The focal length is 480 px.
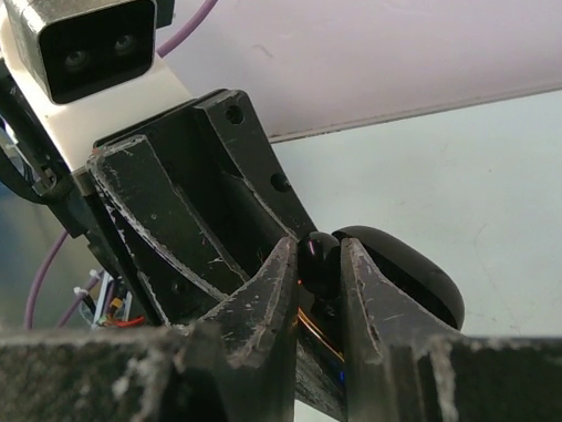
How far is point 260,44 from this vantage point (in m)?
0.716

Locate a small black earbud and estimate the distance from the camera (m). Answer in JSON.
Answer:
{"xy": [324, 253], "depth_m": 0.152}

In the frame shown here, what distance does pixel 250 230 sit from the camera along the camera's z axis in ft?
0.671

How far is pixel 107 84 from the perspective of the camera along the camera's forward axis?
187 mm

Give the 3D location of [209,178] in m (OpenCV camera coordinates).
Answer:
(-0.029, -0.014, 0.201)

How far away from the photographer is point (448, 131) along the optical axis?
0.695 m

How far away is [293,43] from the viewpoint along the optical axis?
2.346 feet

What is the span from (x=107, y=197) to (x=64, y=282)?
1.751 ft

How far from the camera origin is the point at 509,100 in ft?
2.341

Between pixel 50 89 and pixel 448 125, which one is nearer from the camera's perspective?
pixel 50 89

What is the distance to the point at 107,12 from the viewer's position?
6.17 inches

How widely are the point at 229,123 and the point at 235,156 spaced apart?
1.4 cm

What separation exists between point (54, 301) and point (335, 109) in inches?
19.99

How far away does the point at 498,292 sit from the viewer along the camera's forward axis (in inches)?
19.96

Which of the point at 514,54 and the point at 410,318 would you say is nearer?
the point at 410,318

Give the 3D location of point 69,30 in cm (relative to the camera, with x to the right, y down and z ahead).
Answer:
(-6.7, -5.7, 15.4)

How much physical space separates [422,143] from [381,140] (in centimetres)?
6.2

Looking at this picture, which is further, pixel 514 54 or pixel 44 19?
pixel 514 54
